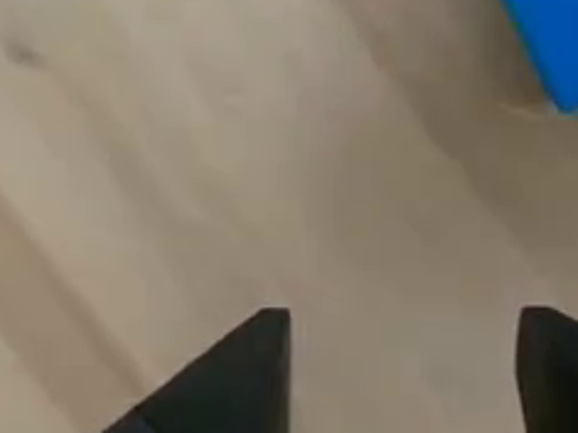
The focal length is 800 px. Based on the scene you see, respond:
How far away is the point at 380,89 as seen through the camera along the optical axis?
16.7 cm

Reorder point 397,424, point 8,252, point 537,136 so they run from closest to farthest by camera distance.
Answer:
1. point 537,136
2. point 397,424
3. point 8,252

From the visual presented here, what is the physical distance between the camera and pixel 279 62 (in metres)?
0.173

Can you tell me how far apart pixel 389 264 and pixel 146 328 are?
65 mm

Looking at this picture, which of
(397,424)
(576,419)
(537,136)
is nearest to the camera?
(576,419)

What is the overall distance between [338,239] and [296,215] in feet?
0.036

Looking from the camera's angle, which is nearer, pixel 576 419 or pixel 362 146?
pixel 576 419

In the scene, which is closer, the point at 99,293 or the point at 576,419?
the point at 576,419

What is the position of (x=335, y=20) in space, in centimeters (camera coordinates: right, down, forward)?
(1.0, -4.1, 16.7)

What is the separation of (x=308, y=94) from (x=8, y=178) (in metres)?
0.081

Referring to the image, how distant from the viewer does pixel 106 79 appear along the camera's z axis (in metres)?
0.188

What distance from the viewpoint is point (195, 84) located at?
0.593 ft

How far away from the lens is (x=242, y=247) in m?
0.187

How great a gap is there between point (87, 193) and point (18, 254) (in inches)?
1.09

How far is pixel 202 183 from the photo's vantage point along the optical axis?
0.186 metres

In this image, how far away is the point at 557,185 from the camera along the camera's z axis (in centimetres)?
16.0

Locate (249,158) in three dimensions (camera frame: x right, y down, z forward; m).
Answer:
(-0.009, -0.013, 0.180)

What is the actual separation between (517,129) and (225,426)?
110mm

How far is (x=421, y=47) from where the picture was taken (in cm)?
16.2

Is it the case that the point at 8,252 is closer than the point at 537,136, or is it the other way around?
the point at 537,136

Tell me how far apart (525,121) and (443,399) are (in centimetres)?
6.5

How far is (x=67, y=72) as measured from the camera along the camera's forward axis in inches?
7.50

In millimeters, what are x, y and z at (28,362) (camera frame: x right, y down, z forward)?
(-68, 38, 215)
